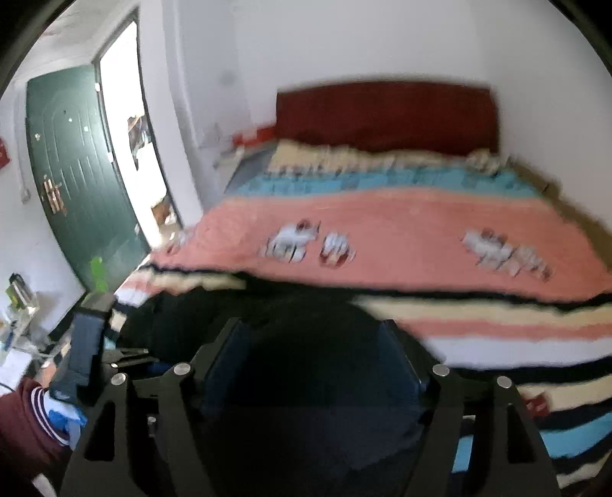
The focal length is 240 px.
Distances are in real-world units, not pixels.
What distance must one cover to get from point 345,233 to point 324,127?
1.068 m

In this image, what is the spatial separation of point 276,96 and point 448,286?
1627 millimetres

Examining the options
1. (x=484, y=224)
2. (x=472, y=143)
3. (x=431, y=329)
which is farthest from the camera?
(x=472, y=143)

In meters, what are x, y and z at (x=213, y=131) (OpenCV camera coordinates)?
(-0.638, -0.840, 1.275)

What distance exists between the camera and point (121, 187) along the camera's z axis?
60.17 inches

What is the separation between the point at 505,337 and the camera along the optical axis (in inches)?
11.27

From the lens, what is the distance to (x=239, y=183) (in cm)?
149.1

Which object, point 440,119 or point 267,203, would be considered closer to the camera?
point 267,203

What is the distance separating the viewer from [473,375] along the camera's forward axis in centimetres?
25.6

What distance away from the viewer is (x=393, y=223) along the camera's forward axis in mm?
658

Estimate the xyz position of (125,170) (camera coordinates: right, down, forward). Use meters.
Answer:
(-1.706, -0.831, 1.546)

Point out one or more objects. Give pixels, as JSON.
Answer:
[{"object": "maroon sleeve", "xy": [23, 416]}, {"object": "bedspread", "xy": [516, 317]}]

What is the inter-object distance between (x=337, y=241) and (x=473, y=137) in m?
1.272

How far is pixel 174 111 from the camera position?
974 millimetres

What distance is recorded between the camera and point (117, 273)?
1.504m

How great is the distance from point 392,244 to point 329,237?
0.560ft

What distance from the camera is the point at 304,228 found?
0.706 meters

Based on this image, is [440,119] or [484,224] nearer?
[484,224]
